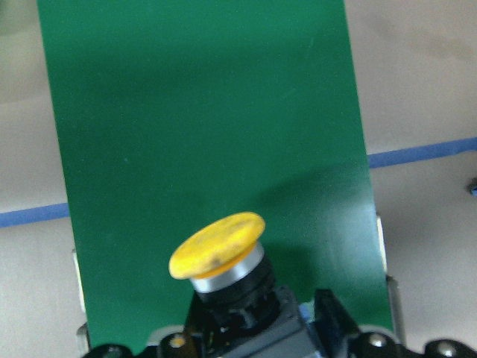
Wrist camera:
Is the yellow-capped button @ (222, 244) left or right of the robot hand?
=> Left
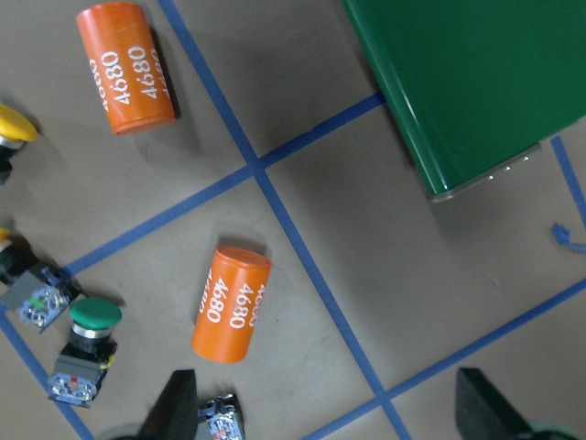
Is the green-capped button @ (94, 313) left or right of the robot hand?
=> Left
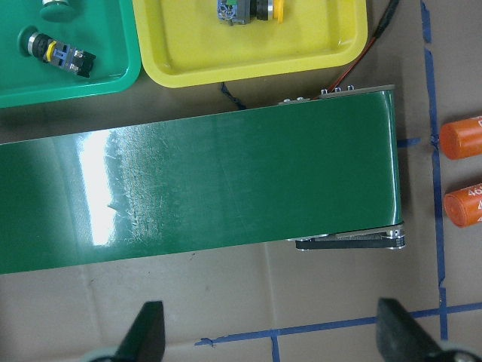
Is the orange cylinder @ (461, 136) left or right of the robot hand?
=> Right
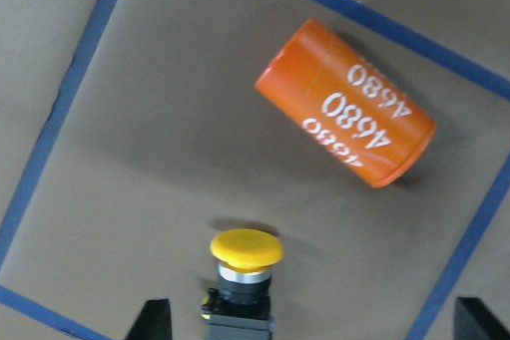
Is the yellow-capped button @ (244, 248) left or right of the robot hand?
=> Left
